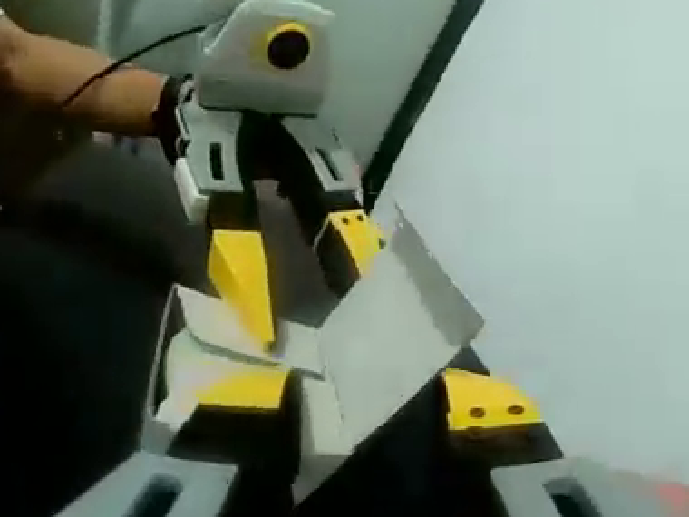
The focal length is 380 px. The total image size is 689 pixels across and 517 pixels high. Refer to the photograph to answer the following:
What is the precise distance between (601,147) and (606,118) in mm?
48

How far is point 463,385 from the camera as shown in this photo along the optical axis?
0.102 meters

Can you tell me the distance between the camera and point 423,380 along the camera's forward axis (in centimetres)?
10.5

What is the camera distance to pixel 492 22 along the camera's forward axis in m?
0.713

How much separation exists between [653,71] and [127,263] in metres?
0.735

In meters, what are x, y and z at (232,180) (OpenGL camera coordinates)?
(-0.051, 0.034, -0.165)

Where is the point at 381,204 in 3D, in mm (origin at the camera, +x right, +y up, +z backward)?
(97, 142, -990)

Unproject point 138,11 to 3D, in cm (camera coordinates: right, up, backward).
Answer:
(-49.1, 53.5, -64.9)

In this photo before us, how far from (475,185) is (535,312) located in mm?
282

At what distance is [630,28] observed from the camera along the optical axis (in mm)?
395

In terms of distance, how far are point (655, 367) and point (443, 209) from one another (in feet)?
1.699

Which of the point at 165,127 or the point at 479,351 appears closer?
the point at 165,127

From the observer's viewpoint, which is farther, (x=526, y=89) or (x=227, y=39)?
(x=526, y=89)

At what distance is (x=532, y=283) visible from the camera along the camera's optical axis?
529 mm

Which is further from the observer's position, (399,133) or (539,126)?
(399,133)

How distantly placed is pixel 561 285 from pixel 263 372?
0.497 m

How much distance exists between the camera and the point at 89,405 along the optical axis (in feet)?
0.757

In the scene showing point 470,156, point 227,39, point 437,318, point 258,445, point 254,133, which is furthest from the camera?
point 470,156

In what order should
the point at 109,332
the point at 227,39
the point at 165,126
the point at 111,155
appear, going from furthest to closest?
the point at 111,155, the point at 109,332, the point at 165,126, the point at 227,39

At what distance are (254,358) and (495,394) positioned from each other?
0.266 feet

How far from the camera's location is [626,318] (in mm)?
381

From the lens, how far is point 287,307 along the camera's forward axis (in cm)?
47.5

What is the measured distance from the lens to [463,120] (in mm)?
755
